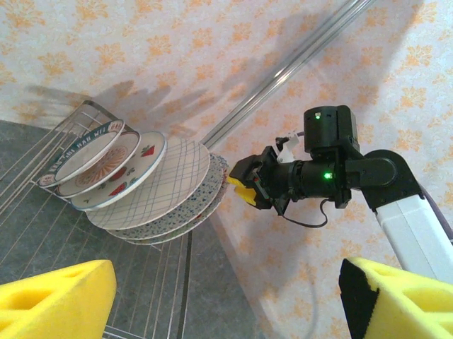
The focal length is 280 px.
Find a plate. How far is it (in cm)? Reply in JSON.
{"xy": [90, 147], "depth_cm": 53.0}
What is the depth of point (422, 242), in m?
0.309
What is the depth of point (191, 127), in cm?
83.1
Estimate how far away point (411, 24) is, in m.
0.619
